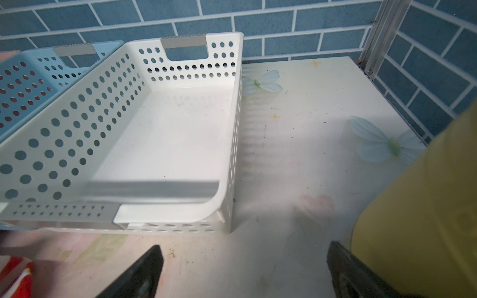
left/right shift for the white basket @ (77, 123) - 8.2 in to the left
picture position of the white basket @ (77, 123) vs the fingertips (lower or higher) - Higher
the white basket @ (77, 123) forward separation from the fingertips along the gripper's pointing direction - 5.5 in
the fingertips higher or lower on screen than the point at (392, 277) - Higher
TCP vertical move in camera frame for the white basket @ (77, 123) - Up
